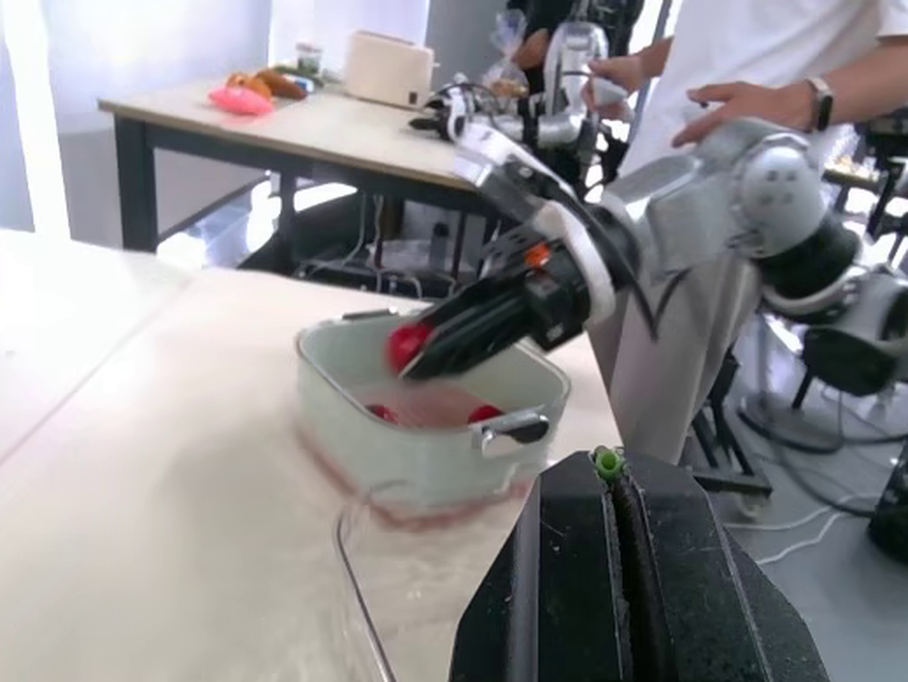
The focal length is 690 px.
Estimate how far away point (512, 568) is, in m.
0.069
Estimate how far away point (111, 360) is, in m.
0.504
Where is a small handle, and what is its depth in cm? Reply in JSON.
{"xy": [509, 433], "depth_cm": 38.7}
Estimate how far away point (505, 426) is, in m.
0.384
